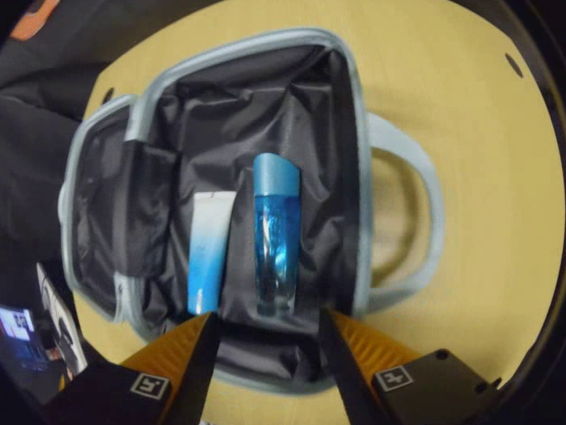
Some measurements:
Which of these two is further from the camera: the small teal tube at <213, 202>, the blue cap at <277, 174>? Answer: small teal tube
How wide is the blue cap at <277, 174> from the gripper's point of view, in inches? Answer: 1.5
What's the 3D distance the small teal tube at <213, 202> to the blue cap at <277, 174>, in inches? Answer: 3.2
